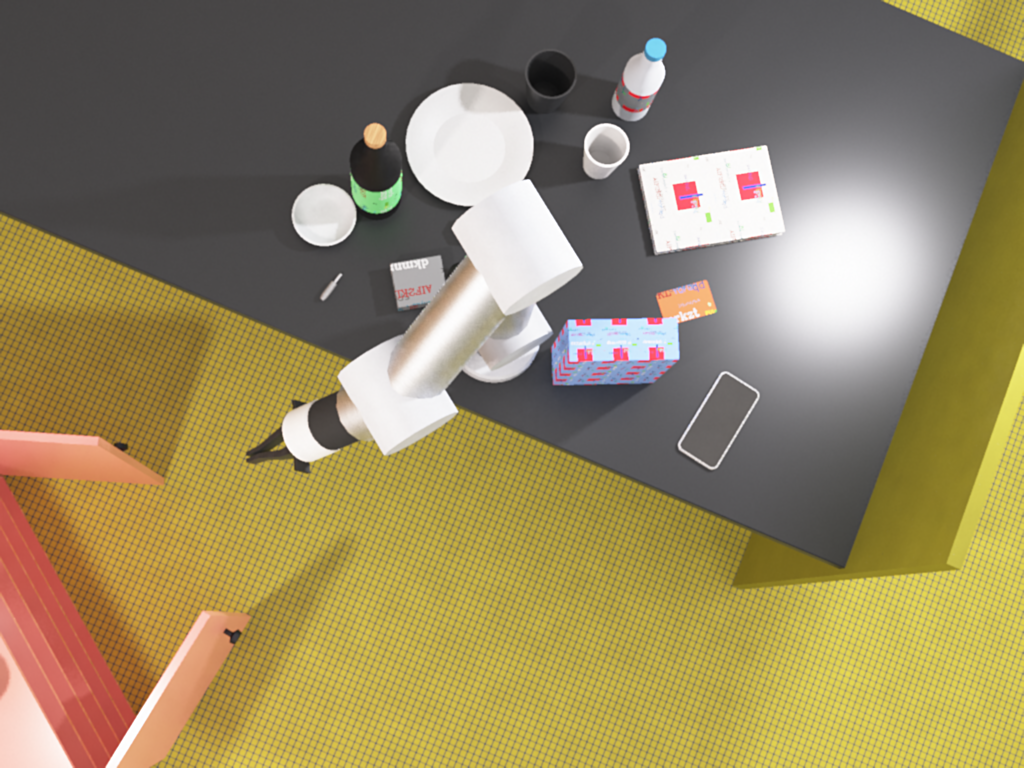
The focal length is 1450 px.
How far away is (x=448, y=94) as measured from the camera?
2312 millimetres

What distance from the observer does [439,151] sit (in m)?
2.309

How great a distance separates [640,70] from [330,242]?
0.542 m

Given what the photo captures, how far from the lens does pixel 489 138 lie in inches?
91.31

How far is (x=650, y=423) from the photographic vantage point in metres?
2.271

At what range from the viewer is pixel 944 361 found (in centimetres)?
219.8

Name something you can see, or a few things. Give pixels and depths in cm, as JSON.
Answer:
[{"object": "cup", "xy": [604, 150], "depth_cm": 232.4}]

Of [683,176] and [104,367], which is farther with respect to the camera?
[104,367]

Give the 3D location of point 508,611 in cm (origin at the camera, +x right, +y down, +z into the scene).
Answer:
(-0.7, 46.0, 294.0)

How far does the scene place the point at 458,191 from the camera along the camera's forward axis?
2293 mm

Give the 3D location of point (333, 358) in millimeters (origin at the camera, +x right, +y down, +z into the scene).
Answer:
(-368, -53, 2993)

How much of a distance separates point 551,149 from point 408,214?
9.99 inches

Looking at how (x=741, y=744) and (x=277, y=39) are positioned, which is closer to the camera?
(x=277, y=39)

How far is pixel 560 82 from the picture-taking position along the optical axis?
2.319 meters

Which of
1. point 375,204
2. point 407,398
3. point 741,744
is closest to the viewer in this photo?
point 407,398

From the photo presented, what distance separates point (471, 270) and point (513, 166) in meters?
0.656

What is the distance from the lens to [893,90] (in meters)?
2.395

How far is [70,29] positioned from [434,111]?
58.8 centimetres
